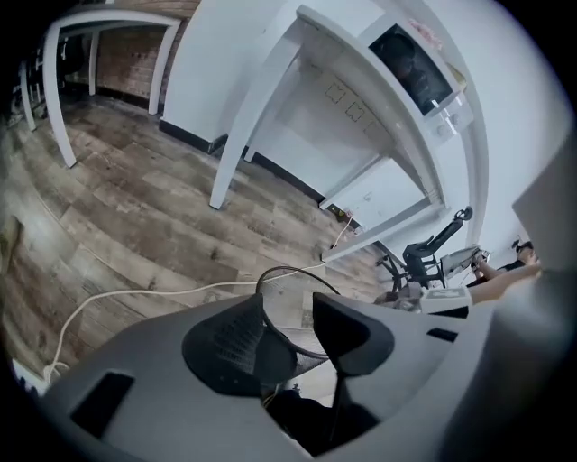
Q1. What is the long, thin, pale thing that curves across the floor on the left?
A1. A cable

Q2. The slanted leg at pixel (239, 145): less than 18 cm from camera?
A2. No.

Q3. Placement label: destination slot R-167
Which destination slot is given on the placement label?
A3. R-167

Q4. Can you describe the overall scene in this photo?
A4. A wide, distorted view shows a room with wood-look plank flooring, white walls and white tables. Dark gripper fingers on a pale body fill the bottom of the view, and a light-coloured cable runs across the floor. On the right, part of a person and some black equipment can be seen.

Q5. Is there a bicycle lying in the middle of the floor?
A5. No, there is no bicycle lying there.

